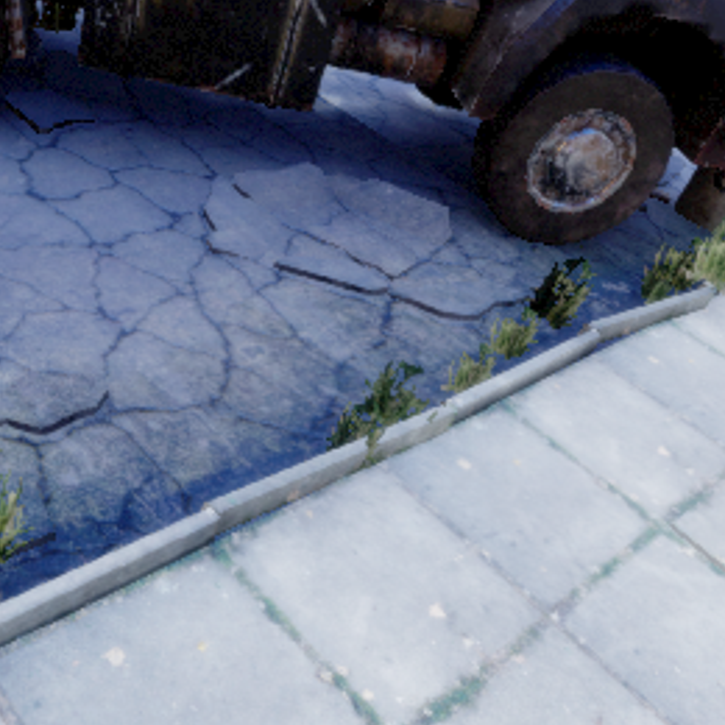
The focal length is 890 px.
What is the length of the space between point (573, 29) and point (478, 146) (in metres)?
1.01

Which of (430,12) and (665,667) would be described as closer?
(665,667)

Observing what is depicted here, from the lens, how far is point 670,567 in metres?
4.21

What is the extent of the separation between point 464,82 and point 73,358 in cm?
323

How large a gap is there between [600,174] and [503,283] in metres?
1.03

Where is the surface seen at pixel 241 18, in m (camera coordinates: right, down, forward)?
(-0.69, -1.88, 4.90)

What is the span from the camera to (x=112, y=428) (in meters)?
3.74

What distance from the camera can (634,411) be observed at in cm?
521

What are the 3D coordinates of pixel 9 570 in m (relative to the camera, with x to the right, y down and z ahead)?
(-1.26, 0.74, 3.01)

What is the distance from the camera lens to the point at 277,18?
16.2 ft

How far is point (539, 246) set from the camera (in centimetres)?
662

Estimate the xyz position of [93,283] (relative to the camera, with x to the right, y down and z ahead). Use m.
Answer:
(-1.42, -0.41, 4.54)

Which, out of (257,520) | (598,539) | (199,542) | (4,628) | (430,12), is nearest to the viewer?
(4,628)

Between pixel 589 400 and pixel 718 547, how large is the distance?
108cm

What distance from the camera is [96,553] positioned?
3.20m

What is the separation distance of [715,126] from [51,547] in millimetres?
5028

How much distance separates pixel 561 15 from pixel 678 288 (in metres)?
2.29

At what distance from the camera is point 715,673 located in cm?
377

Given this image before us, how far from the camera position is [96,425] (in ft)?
12.2

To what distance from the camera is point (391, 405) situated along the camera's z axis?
14.1 ft

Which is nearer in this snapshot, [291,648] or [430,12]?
[291,648]

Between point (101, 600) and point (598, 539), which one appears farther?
point (598, 539)

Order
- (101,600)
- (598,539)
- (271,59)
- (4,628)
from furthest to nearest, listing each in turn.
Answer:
(271,59)
(598,539)
(101,600)
(4,628)
